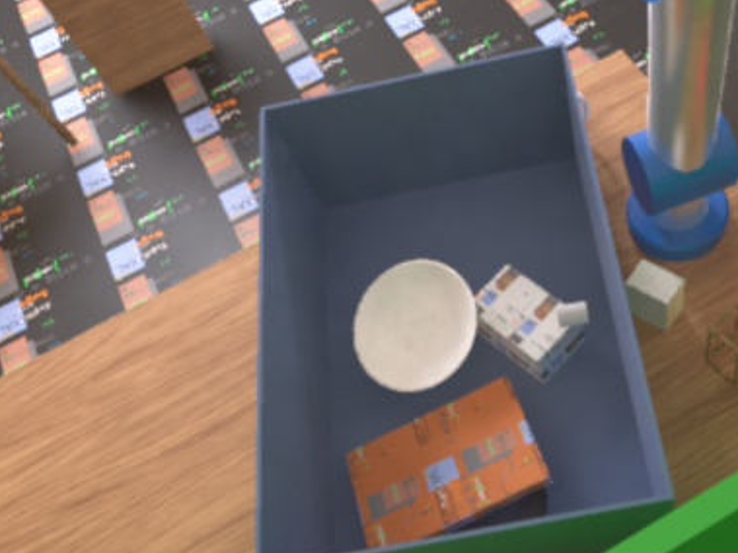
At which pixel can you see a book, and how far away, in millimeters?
(446, 468), 976 millimeters

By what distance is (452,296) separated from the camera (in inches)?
42.17

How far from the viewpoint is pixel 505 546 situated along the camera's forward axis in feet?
2.593

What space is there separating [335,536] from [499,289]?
14.50 inches

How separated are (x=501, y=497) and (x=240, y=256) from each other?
0.581m

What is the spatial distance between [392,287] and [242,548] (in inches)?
14.81

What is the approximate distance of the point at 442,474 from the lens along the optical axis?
973 mm

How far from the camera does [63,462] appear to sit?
3.935ft

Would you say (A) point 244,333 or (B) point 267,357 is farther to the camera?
(A) point 244,333

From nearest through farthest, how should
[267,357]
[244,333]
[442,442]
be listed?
[267,357] → [442,442] → [244,333]

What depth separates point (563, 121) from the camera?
1151 mm

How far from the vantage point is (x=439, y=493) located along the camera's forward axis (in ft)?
3.148

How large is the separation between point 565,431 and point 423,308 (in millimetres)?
248

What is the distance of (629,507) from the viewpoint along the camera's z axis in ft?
2.353

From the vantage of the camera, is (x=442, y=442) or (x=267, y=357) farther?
(x=442, y=442)

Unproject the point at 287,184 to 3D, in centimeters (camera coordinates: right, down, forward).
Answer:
(-10.4, -12.1, 115.0)

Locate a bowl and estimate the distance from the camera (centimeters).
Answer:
(415, 326), 109.6 centimeters

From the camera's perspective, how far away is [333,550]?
100.5 cm

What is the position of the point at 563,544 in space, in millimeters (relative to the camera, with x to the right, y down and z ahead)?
(195, 272, 805)
